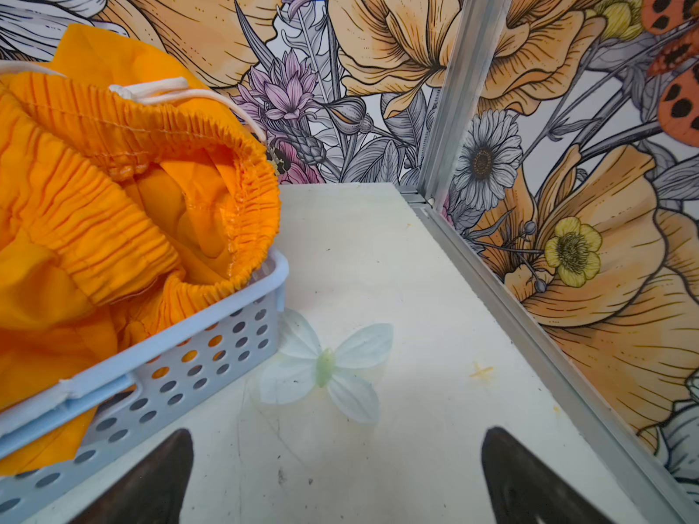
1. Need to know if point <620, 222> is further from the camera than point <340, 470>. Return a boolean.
True
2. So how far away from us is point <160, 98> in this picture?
0.199m
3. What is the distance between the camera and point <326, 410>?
0.198m
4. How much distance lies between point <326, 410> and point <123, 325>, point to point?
0.132m
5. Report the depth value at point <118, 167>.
0.180m
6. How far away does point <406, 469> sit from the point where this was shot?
0.177m
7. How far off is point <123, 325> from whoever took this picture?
0.154m
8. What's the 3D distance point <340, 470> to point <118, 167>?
0.221m
